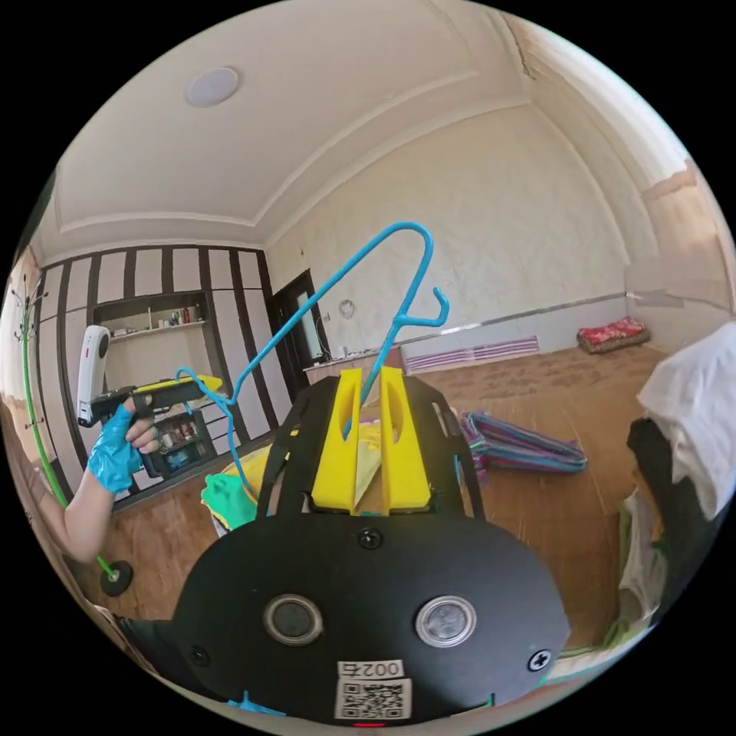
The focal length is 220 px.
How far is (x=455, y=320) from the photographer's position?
193.1 centimetres

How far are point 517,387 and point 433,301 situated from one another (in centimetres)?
127.7

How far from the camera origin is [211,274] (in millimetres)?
2503

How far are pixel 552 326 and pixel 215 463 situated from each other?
13.257 ft

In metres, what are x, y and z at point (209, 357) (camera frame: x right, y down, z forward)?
(-2.477, -0.208, 2.738)

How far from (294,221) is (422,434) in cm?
382.3

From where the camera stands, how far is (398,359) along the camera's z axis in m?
2.24

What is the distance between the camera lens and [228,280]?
2.75 m

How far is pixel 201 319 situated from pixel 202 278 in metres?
0.61

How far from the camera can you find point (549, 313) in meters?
1.43

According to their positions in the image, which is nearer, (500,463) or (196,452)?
(500,463)

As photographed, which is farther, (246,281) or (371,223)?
(246,281)

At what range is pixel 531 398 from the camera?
834 millimetres

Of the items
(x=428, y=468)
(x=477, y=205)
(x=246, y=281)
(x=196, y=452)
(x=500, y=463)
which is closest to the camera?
(x=428, y=468)

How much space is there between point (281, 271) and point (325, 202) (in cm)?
134.4

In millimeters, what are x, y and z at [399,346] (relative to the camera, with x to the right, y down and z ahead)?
(297, -260, 2267)

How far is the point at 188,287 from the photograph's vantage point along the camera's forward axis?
2230 millimetres

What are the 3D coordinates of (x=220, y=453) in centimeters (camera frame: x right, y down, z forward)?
(-206.9, 112.0, 238.4)

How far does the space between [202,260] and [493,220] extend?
3.76 metres

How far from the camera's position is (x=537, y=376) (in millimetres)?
1074

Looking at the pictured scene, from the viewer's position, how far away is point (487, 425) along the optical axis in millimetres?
616

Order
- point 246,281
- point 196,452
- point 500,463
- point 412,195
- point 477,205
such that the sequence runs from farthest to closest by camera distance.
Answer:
point 246,281, point 196,452, point 412,195, point 477,205, point 500,463
